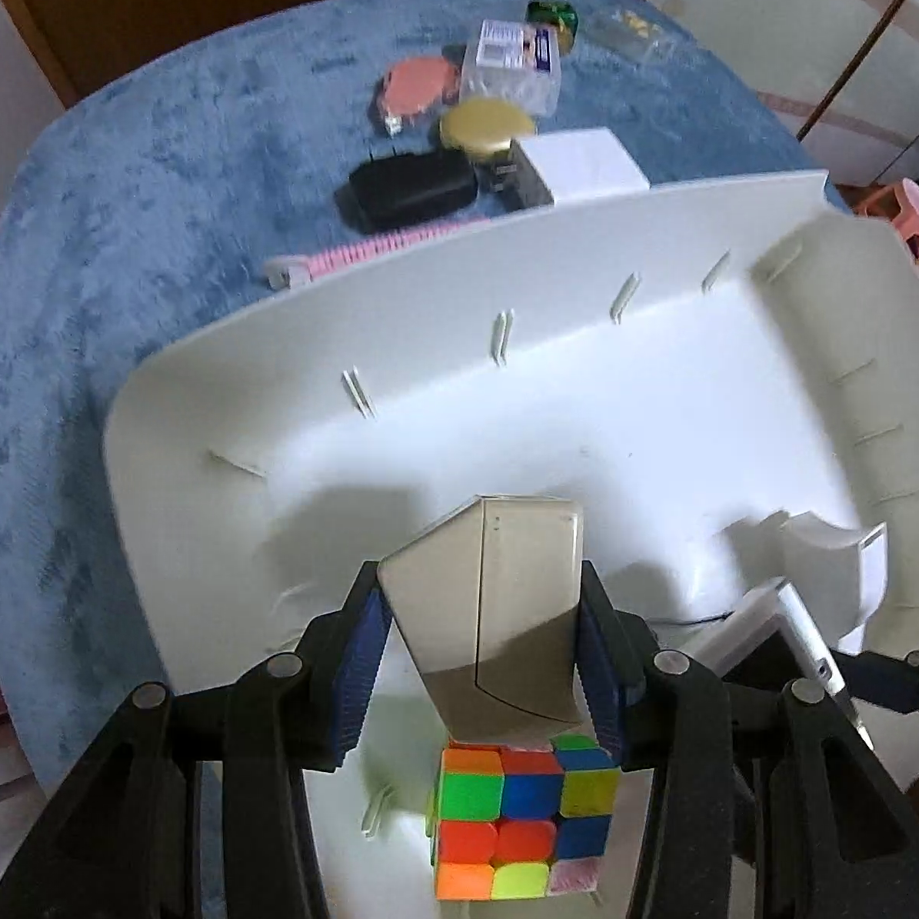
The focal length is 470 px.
| black case pixel | column 407, row 190 |
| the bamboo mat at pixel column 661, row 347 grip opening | Bamboo mat not found. |
| white box pixel | column 584, row 163 |
| width across the beige plastic block at pixel column 494, row 600 | 4 cm. |
